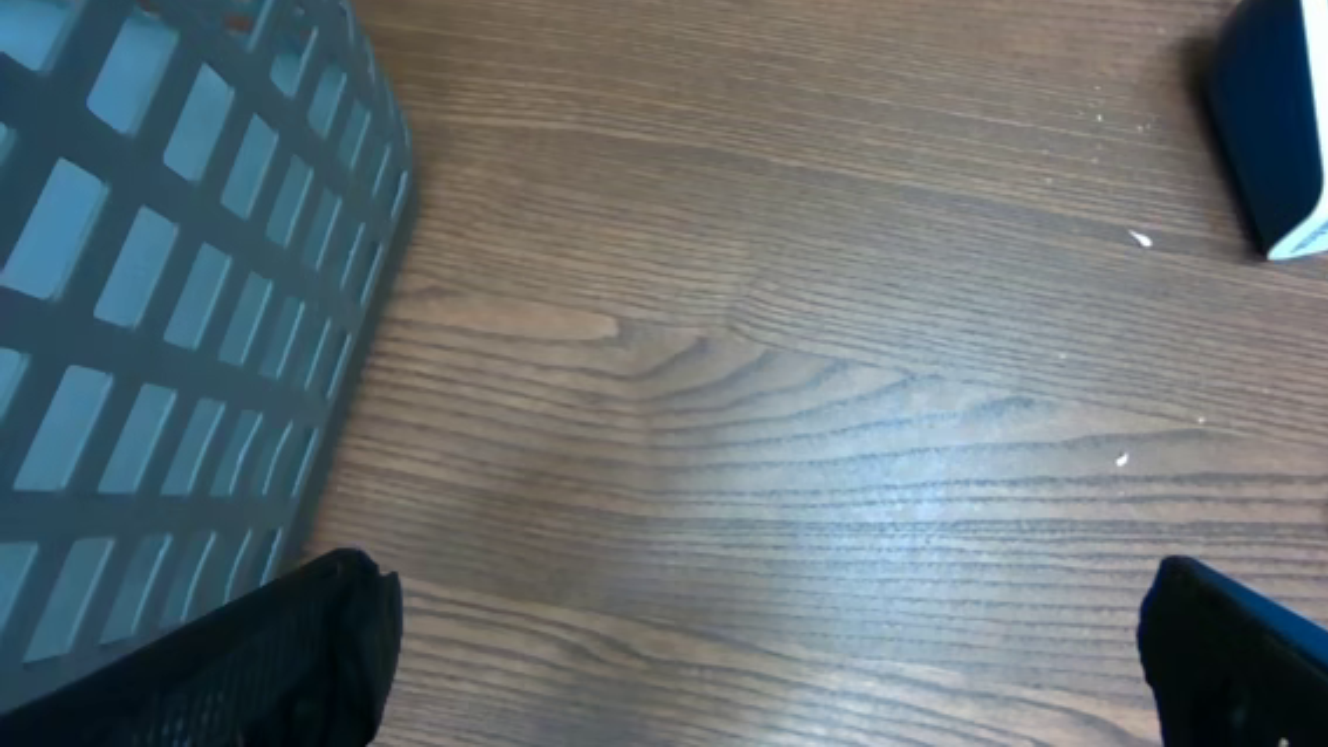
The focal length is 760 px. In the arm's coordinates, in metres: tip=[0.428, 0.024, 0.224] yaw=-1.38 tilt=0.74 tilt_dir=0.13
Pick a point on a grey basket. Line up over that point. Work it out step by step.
Grey basket: at (204, 136)
Where the gripper would land: (717, 564)
Offset right in the image ≈ -0.127 m
Offset up in the image ≈ 0.098 m
Image right, in the arm's axes = (cos(yaw), sin(yaw)) = (cos(-1.38), sin(-1.38)) = (0.190, -0.982)
Image up, in the arm's axes = (-sin(yaw), cos(yaw)) = (0.982, 0.190)
Move = offset right * image right + offset up * image up = -0.127 * (0.190, -0.982) + 0.098 * (0.982, 0.190) = (0.072, 0.143) m
Goal = tip + move = (0.428, 0.024) + (0.072, 0.143) = (0.500, 0.167) m
Length of the move = sqrt(0.072^2 + 0.143^2) = 0.160 m
Lined up already (within 0.02 m)? 0.160 >= 0.02, so no
